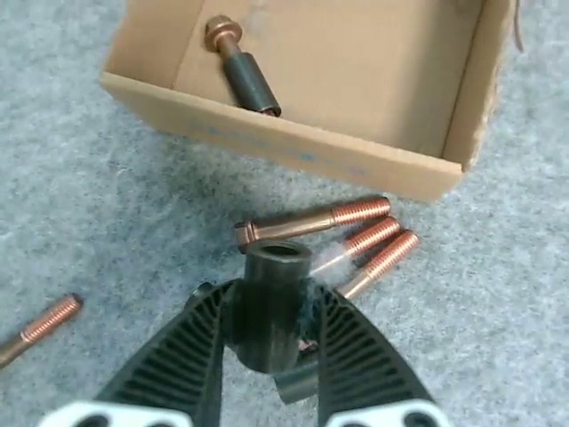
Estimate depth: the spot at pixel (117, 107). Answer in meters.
0.222m.
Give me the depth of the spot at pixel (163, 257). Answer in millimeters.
It's roughly 204mm from the lens.
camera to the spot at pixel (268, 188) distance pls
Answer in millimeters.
Close to 204mm.
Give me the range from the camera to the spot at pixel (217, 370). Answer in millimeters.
Approximately 94mm.
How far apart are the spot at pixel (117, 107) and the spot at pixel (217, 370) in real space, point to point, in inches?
I'd say 7.0in.
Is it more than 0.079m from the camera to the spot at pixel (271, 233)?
yes
